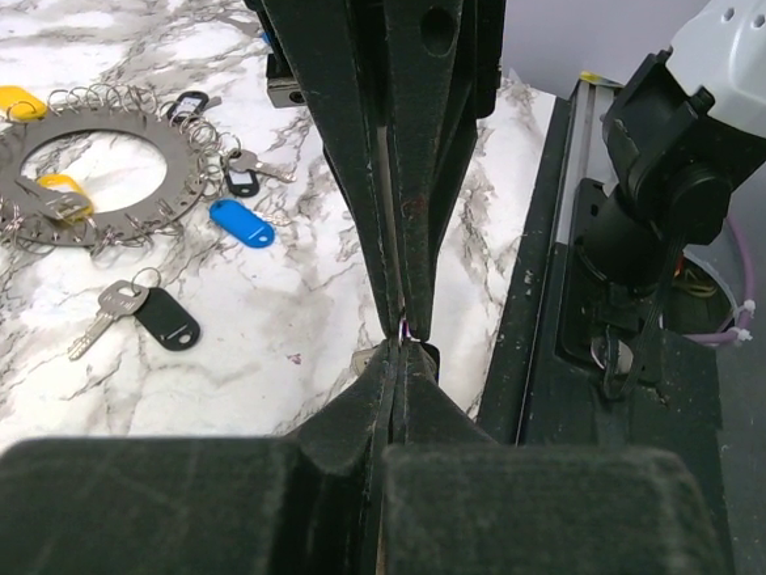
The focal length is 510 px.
Of the yellow tag at column 33, row 108 and the black tag at column 161, row 316, the one closer to the gripper's fingertips is the black tag.
With respect to the gripper tips, the lateral displacement of the blue tag at column 228, row 212 is 4.8in to the left.
Depth-wise, along the approach, the key at column 118, row 304 lies in front of the fingers by 3.7in.
